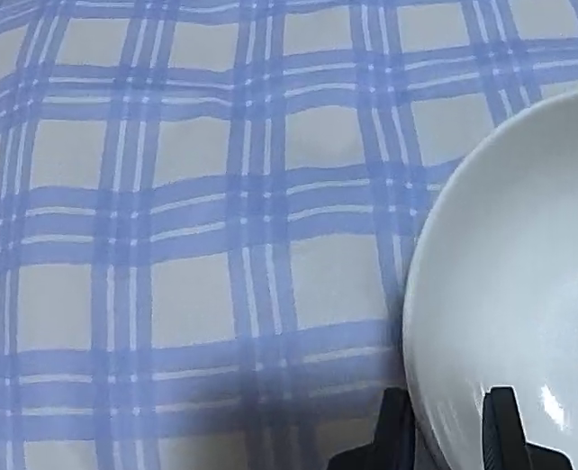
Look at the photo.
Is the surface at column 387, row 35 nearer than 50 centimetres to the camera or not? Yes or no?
Yes
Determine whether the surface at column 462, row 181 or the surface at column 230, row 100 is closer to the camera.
The surface at column 462, row 181
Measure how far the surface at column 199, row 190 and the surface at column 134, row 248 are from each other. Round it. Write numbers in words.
Three centimetres
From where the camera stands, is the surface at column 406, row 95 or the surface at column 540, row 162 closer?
The surface at column 540, row 162
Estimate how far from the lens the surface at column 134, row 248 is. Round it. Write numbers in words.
Nineteen centimetres
